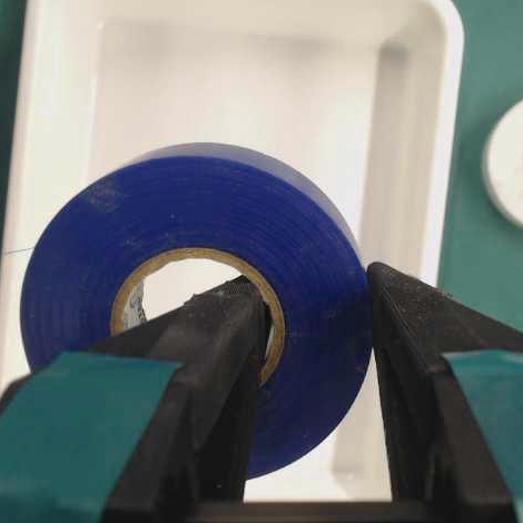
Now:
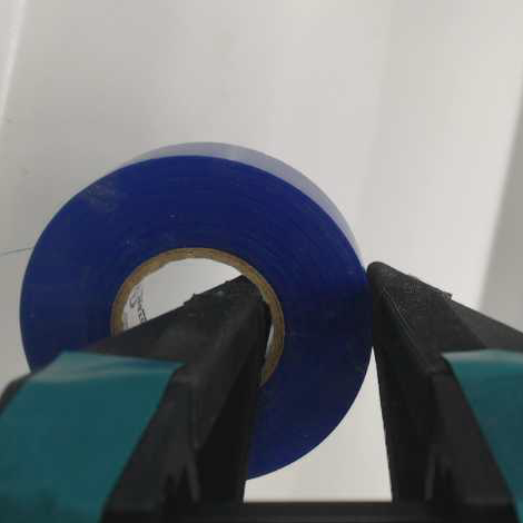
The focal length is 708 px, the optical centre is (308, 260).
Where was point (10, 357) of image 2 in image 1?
hidden
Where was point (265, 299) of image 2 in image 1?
moved
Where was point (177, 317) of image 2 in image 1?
on the gripper
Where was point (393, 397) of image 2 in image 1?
on the gripper
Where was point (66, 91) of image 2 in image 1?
hidden
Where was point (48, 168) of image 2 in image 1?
hidden
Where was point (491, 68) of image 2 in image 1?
[347, 153]
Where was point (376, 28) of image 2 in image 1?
[283, 136]
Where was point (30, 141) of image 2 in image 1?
hidden
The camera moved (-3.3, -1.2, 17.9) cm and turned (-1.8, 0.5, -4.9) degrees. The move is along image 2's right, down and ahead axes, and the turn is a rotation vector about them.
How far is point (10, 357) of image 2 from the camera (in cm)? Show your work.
Same point in image 1: hidden, so can't triangulate
Estimated depth ~ 22.8 cm
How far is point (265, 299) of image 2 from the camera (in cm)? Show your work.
Same point in image 1: it moved, so can't triangulate
Estimated depth ~ 13.5 cm
